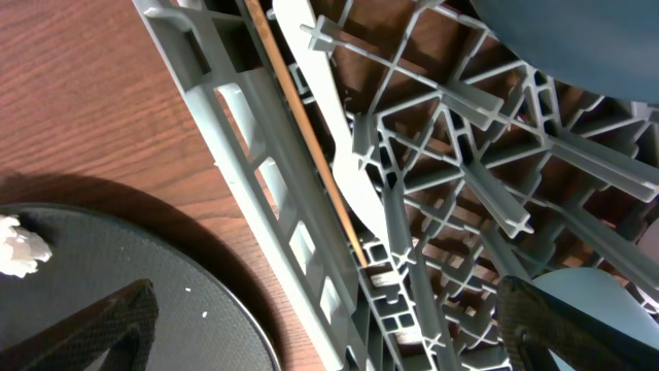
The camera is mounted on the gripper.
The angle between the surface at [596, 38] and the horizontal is 56°.
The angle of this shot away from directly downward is 23°.
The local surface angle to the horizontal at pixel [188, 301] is 1°.
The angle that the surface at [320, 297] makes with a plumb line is 1°.
